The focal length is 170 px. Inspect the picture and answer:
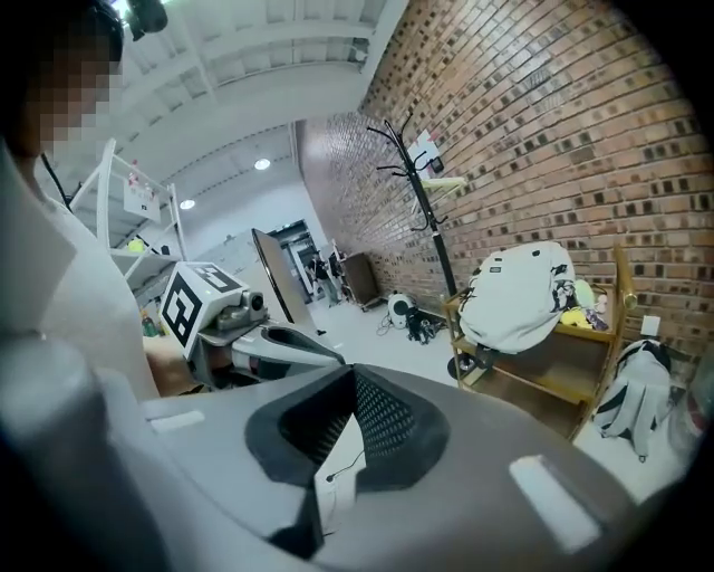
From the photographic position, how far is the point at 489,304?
458 mm

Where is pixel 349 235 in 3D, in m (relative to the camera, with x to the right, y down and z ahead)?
(-0.130, -1.079, 3.539)

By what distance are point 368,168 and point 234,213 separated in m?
5.688

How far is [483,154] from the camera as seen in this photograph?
646 mm

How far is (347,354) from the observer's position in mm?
2053

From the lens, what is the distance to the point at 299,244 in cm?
589.1

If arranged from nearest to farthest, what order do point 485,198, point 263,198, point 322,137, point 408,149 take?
point 485,198 → point 408,149 → point 322,137 → point 263,198

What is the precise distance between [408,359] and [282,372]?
1.594m

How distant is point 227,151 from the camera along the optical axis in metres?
3.534

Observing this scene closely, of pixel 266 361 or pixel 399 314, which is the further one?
pixel 399 314

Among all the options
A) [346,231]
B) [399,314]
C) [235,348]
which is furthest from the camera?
[346,231]

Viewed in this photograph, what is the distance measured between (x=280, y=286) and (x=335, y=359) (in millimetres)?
2150

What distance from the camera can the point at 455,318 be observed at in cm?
75.6

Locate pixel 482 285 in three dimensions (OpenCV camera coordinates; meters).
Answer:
(0.469, 0.002, 0.534)

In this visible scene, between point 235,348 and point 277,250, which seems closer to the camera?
point 235,348

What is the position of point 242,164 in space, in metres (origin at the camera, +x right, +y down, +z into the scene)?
(-3.995, -4.249, 4.503)

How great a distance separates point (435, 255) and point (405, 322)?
0.904m

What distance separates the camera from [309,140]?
3.229 m

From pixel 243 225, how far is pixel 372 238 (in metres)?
5.186

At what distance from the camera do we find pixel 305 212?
5791 mm

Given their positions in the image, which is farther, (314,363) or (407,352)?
(407,352)

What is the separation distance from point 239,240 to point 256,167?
5005 millimetres

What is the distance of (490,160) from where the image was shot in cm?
63.2
